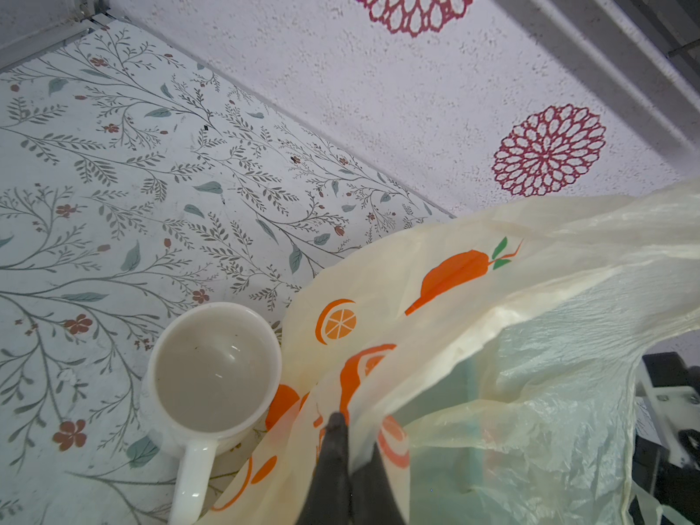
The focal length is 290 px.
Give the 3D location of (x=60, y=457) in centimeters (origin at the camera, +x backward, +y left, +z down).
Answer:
(-20.2, 19.5, 12.3)

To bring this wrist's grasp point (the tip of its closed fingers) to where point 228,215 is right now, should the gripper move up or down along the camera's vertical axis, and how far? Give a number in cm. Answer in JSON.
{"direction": "up", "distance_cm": 10.2}

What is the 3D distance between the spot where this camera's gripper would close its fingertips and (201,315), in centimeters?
15.4

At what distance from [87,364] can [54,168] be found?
7.42 inches

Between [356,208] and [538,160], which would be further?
[538,160]

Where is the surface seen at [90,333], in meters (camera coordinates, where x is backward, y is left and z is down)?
(-0.240, 0.208, 0.053)

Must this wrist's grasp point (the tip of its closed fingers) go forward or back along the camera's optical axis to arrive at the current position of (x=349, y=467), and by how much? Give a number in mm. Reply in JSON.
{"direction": "back", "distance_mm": 22}

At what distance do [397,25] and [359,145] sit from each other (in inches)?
7.11

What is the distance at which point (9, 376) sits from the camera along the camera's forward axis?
20.9 centimetres

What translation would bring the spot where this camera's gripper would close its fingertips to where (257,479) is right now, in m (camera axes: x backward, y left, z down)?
(-0.074, 0.053, 0.065)

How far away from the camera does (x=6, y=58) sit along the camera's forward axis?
0.322m

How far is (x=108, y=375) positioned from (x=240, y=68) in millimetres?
459

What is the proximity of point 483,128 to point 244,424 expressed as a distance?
526mm

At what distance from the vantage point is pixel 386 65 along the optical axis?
17.82 inches

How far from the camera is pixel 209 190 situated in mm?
354

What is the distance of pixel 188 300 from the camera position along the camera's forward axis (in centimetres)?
28.6

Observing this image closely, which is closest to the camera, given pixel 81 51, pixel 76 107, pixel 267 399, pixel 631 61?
pixel 267 399

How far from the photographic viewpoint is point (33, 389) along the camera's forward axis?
0.211 m

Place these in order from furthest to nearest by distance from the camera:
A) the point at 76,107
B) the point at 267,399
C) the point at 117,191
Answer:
the point at 76,107 > the point at 117,191 > the point at 267,399

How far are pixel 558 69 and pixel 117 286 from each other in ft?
1.962

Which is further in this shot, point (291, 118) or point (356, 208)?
point (291, 118)

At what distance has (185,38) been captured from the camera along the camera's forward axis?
46.9 cm

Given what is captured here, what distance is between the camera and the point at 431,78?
456 millimetres

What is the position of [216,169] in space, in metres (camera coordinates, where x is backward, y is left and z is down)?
(-0.374, 0.169, -0.109)

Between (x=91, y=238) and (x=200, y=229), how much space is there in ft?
0.297

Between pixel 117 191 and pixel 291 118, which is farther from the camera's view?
pixel 291 118

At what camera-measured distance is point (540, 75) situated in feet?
1.403
